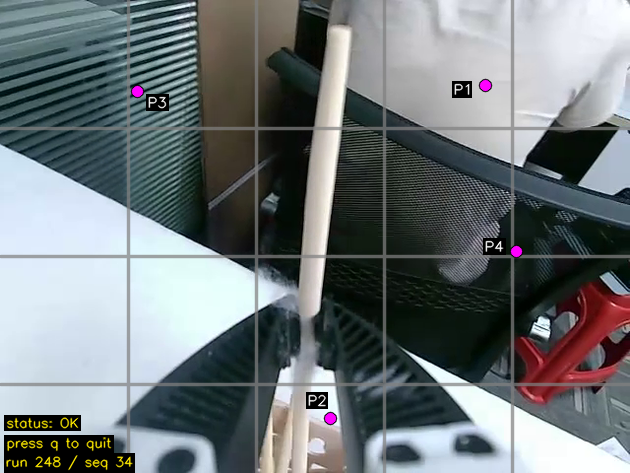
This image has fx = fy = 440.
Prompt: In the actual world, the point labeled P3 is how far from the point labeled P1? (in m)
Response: 0.621 m

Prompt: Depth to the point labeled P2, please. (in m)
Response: 0.374 m

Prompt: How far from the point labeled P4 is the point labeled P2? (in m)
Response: 0.324 m

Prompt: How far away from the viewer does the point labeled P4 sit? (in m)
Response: 0.554 m

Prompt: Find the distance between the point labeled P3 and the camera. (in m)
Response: 0.838 m

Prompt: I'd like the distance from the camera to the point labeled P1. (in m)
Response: 0.597 m

